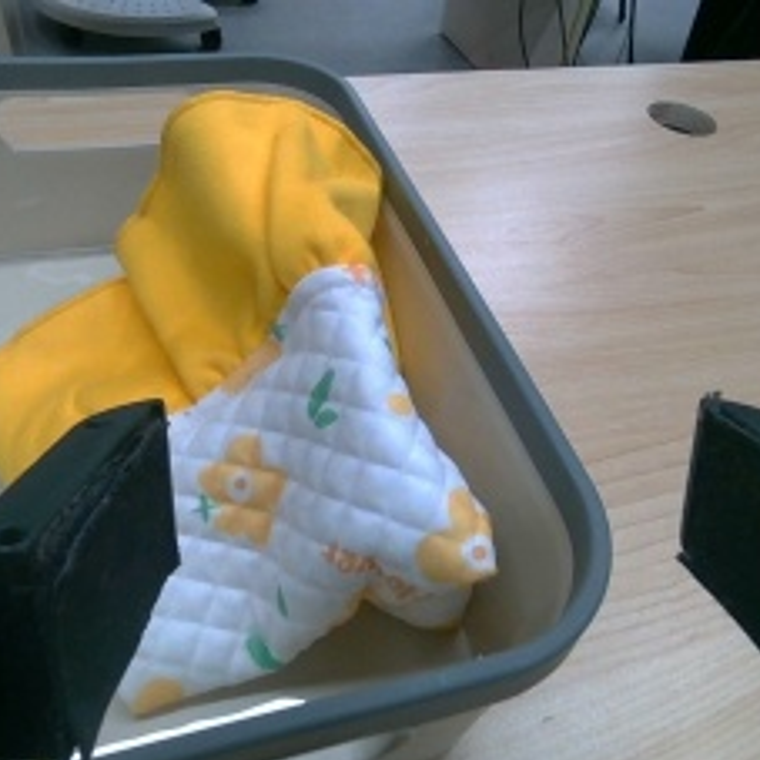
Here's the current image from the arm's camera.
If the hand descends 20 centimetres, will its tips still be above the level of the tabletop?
nope

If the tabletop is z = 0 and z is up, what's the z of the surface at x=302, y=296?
~9.0 centimetres

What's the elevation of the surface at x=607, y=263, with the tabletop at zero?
~0.0 centimetres

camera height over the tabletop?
~21.9 centimetres

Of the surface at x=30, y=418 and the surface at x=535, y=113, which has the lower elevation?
the surface at x=535, y=113

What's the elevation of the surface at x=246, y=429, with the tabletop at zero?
~5.6 centimetres

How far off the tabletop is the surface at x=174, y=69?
~8.5 centimetres

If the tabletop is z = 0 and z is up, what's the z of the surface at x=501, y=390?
~8.3 centimetres

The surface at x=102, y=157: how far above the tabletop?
~4.8 centimetres

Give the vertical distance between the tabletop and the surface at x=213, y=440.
~5.0 centimetres

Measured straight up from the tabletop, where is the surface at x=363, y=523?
~7.1 centimetres

